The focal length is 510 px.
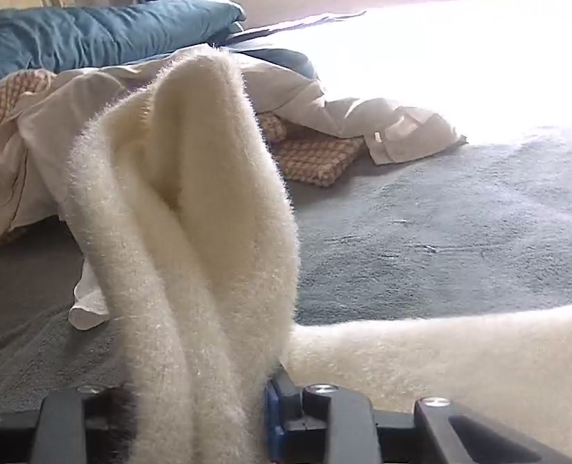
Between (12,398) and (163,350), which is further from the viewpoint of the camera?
(12,398)

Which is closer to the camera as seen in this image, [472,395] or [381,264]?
[472,395]

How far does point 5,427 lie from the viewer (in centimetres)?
7.7

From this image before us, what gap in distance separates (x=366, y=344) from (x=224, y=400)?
0.530 ft

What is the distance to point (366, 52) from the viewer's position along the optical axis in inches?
39.89

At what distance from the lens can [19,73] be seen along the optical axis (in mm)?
745

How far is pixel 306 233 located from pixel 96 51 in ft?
2.751

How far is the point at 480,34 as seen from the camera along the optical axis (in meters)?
0.964

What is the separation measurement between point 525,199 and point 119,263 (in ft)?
1.332

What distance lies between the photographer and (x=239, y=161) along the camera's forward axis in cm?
13.8

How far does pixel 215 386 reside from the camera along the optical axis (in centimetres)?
10.7

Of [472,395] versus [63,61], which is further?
[63,61]

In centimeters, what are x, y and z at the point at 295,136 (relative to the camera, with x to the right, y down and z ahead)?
(1.3, -11.4, 61.5)

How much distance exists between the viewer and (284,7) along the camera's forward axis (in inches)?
87.63

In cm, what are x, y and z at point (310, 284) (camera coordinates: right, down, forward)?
(1.8, 3.9, 38.6)

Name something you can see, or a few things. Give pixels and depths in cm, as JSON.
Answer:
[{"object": "grey bed sheet", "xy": [507, 218], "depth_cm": 40.6}, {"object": "cream garment", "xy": [195, 204], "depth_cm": 13.3}]

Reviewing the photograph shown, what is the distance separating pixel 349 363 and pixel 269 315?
0.143 metres

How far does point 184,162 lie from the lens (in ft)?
0.451
